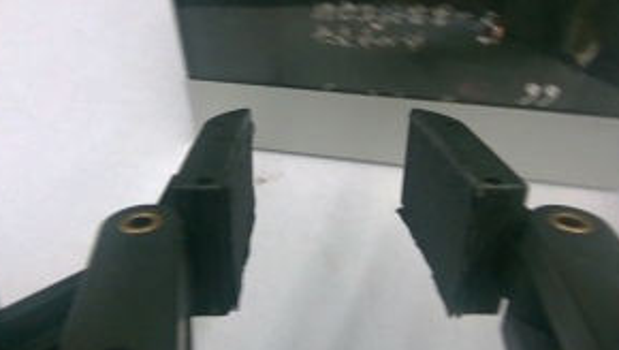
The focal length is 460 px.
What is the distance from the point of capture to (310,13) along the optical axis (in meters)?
0.149

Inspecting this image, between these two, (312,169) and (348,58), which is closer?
(348,58)

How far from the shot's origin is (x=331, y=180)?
0.579 ft

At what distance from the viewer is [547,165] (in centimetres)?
16.9

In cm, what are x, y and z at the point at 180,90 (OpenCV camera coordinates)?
(-5.9, -3.8, 21.0)

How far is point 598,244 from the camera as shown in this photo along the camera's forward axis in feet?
0.236

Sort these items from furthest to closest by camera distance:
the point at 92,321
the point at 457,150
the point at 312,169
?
the point at 312,169 → the point at 457,150 → the point at 92,321

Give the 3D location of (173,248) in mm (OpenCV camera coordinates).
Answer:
(-21, 11, 71)

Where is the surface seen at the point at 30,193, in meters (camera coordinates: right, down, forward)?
(-0.111, 0.007, 0.182)

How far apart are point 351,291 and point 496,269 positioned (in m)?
0.074

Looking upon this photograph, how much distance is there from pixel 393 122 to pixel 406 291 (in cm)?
6.0

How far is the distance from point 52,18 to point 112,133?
0.103 metres

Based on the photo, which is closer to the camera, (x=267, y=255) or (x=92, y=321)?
(x=92, y=321)

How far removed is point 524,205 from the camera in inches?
3.12

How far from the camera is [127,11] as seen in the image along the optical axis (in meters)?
0.249

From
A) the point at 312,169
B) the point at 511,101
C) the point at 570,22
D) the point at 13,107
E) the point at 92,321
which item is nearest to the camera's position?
the point at 92,321

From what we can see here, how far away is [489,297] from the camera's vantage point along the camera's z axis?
85 mm

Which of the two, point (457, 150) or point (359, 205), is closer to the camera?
point (457, 150)

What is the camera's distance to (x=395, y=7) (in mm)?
142

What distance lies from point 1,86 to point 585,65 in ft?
0.814

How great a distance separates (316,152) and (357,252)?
45 millimetres

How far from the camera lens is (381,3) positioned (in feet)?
0.467

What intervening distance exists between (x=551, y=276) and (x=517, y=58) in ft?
0.323
